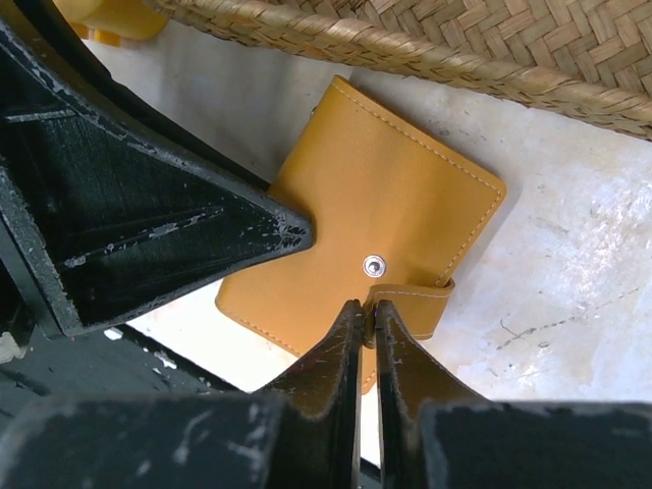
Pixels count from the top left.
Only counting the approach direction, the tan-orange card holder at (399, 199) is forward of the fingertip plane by 3.6 cm.
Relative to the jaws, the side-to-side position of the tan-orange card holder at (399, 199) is 1.0 cm right.
